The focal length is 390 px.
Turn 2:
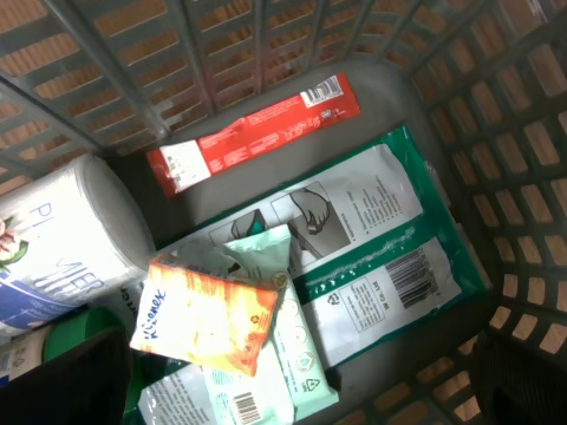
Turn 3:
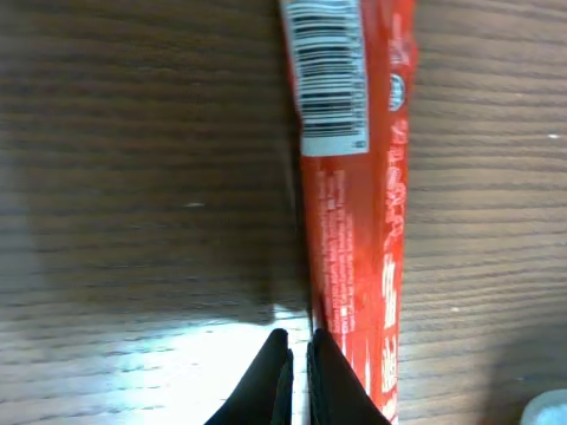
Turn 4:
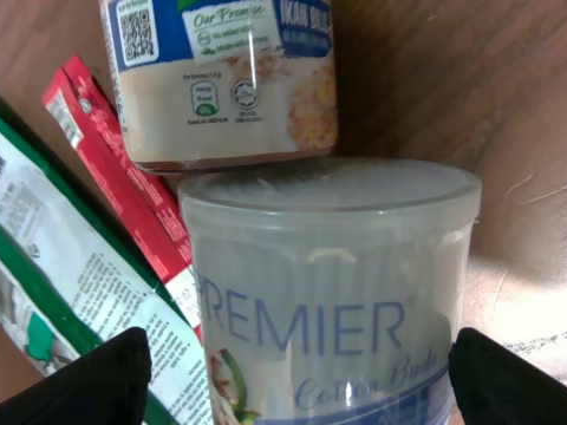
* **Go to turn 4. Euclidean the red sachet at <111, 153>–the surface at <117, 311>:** 0.082 m.
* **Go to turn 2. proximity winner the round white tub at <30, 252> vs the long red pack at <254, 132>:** The round white tub.
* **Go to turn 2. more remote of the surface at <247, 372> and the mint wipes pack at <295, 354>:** The mint wipes pack at <295, 354>.
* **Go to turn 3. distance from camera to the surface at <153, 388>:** 0.102 m.
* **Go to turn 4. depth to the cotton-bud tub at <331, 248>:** 0.076 m.
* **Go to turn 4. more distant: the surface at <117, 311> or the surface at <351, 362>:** The surface at <117, 311>.
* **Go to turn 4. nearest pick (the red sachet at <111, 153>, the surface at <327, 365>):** The surface at <327, 365>.
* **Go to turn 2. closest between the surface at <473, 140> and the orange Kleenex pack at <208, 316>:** The orange Kleenex pack at <208, 316>.
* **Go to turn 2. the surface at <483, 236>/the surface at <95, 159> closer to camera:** The surface at <95, 159>.
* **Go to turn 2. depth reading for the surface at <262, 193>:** 0.278 m.
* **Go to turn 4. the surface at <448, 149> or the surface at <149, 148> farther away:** The surface at <448, 149>.
